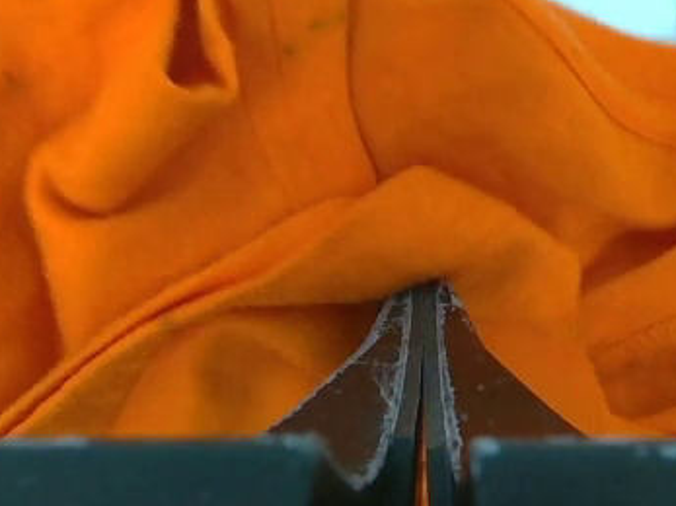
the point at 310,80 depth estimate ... 14.2 cm
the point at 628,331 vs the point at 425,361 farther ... the point at 628,331
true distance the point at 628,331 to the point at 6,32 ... 13.3 cm
